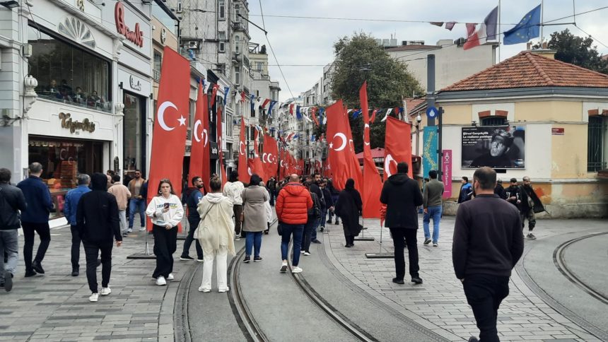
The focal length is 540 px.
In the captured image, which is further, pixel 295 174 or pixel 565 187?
pixel 565 187

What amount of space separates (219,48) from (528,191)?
42323 mm

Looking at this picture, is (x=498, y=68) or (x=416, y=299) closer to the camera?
(x=416, y=299)

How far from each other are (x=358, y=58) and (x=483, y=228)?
41.1 meters

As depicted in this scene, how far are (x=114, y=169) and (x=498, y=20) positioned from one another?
650 inches

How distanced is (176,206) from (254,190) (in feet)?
7.84

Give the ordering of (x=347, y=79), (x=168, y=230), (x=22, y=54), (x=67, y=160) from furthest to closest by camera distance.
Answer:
(x=347, y=79)
(x=67, y=160)
(x=22, y=54)
(x=168, y=230)

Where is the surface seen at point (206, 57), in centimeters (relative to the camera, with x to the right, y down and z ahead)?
(-943, -1100, 5259)

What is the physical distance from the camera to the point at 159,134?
33.3 feet

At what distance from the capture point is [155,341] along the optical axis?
5703 mm

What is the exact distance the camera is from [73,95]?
1898 centimetres

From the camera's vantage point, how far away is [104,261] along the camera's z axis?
7.67 meters

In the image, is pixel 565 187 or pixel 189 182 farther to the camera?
pixel 565 187

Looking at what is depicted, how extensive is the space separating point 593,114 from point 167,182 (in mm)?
19828

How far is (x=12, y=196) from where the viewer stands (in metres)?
8.05

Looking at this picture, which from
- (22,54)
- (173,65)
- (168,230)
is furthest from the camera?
(22,54)

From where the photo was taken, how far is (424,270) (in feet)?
33.2

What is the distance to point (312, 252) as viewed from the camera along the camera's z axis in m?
12.5

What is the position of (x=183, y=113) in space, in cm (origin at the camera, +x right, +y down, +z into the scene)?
(-234, -112, 1055)

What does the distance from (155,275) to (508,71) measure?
2008 centimetres

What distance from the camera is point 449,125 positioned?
23.4 meters

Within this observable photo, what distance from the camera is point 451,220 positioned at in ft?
70.7

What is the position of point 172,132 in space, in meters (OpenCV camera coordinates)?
(-2.50, -0.73, 10.29)
